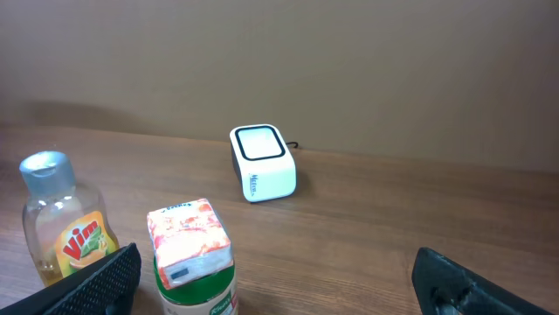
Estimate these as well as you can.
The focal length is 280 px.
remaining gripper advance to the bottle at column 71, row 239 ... 10.9 cm
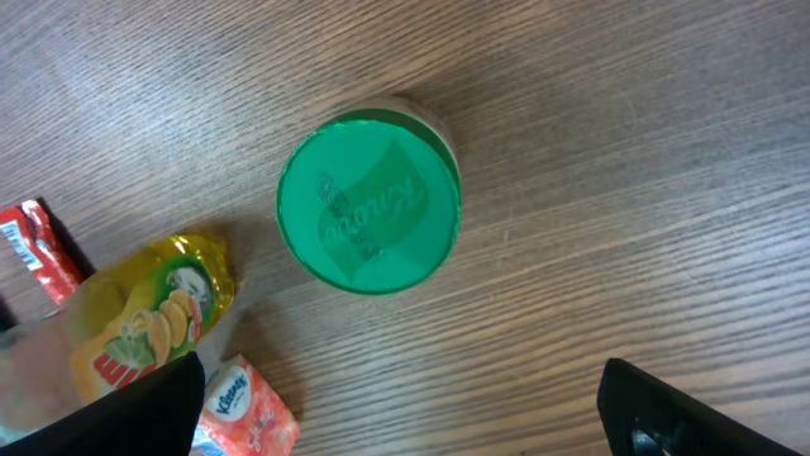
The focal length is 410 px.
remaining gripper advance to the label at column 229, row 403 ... 11.0 cm
